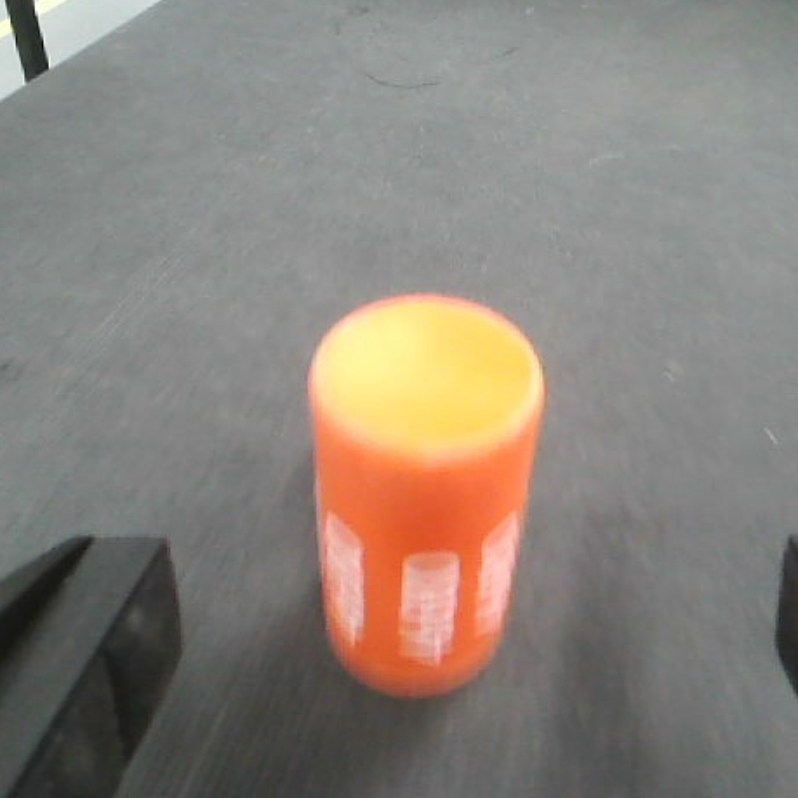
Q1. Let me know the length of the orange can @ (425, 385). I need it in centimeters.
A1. 8.7

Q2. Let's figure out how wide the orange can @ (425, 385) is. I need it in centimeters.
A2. 3.9

